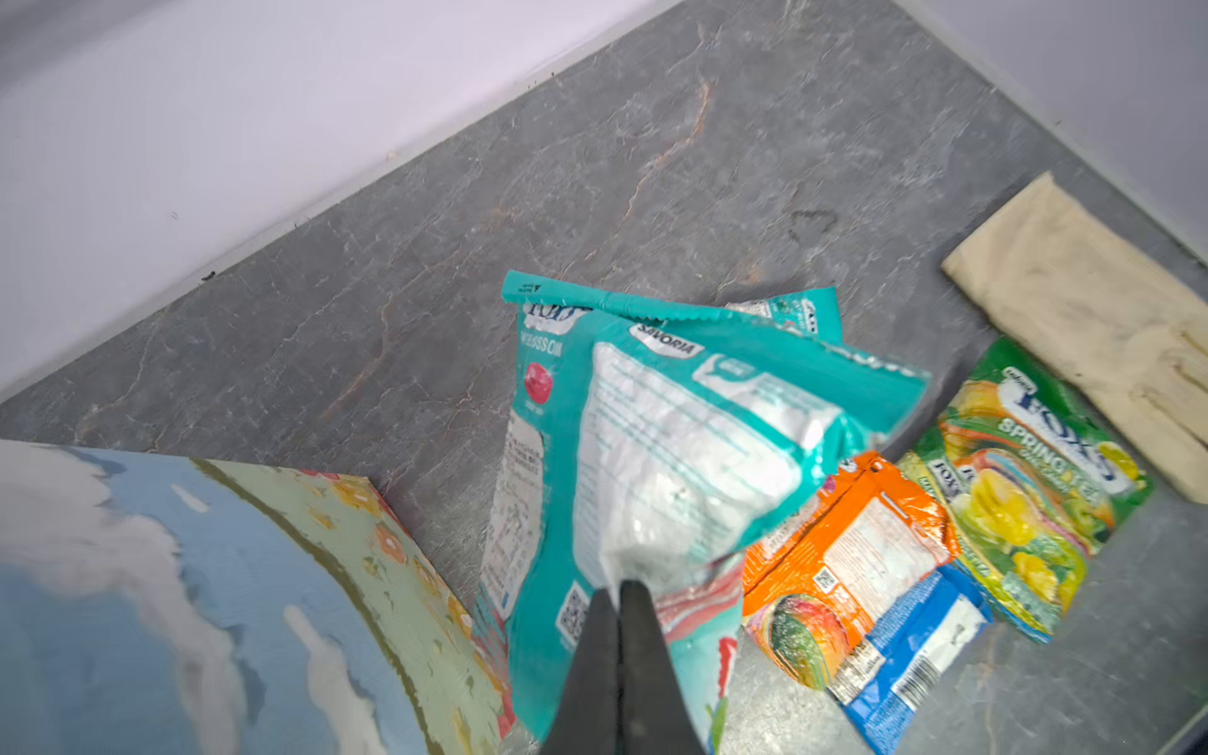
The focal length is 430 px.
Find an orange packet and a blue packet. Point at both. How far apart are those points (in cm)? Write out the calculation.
Orange packet: pixel (828, 575), depth ≈ 28.0 cm
Blue packet: pixel (887, 677), depth ≈ 28.1 cm
Offset in the image plane ≈ 7.5 cm
Depth offset = 28.1 - 28.0 = 0.1 cm
Total distance = √(offset in the image plane² + depth offset²) = √(7.5² + 0.1²) = 7.5 cm
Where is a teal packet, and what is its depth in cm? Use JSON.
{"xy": [686, 420], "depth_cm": 9.5}
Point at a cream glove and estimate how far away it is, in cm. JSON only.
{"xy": [1063, 284], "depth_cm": 35.3}
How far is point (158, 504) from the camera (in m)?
0.17
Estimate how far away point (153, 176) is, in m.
0.37
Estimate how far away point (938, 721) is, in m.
0.29
